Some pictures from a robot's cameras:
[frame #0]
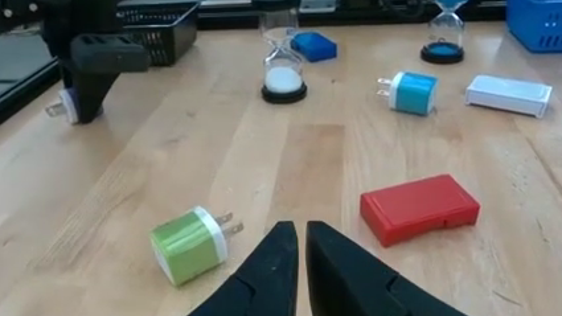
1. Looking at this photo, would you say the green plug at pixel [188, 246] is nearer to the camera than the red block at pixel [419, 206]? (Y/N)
Y
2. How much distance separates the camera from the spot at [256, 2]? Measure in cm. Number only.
38.6
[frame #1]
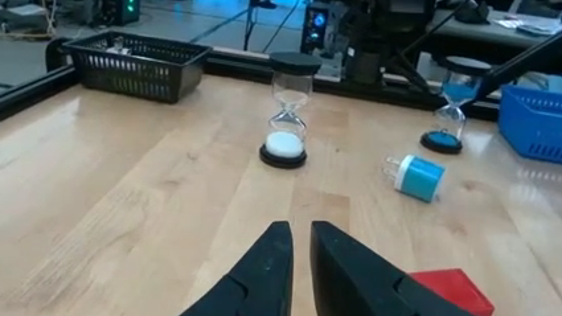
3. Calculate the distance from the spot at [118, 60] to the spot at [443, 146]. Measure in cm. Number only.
38.6
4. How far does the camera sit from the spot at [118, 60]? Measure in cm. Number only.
49.7
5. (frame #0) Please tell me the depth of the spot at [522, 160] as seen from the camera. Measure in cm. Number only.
31.8
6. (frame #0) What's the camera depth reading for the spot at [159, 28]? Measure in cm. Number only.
49.6
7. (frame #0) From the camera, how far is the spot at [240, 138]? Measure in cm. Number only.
37.0
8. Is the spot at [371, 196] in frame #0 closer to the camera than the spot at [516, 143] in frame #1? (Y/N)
Y
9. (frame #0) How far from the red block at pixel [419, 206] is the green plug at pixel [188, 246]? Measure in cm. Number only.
13.7
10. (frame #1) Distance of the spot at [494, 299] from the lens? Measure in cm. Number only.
27.9
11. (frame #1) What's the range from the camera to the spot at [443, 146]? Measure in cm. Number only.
48.3
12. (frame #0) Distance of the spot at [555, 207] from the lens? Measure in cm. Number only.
27.4
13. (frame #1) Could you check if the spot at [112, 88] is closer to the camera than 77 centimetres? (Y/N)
Y
